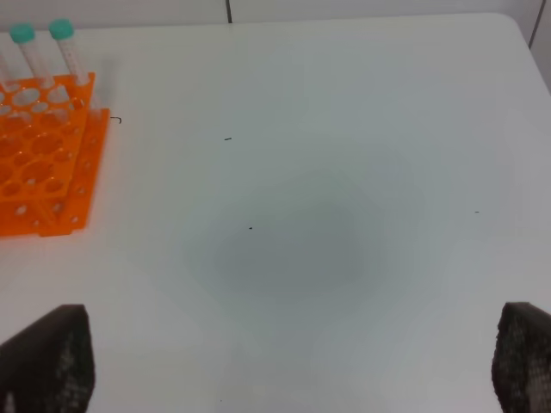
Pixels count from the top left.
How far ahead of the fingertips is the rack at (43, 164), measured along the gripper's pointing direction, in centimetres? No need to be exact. about 35cm
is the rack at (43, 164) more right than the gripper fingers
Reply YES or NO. NO
